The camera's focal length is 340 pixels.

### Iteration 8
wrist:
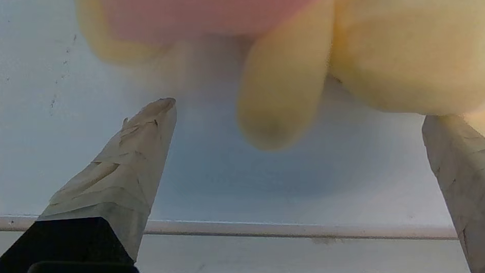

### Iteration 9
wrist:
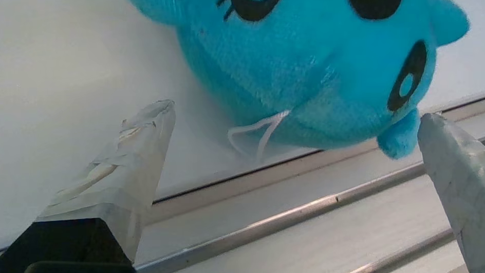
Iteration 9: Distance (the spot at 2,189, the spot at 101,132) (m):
0.050
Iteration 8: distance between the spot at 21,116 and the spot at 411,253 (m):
0.197
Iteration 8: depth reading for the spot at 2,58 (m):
0.152
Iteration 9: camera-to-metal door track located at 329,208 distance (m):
0.188
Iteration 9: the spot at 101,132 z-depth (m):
0.180
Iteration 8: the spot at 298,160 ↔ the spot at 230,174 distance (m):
0.036
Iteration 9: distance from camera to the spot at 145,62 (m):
0.193
